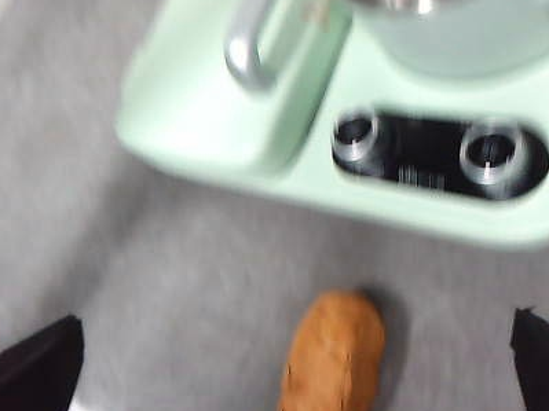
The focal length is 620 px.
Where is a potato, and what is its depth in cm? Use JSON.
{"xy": [330, 371], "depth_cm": 35.8}
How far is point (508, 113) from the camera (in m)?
0.347
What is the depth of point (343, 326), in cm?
36.7
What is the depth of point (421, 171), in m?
0.362
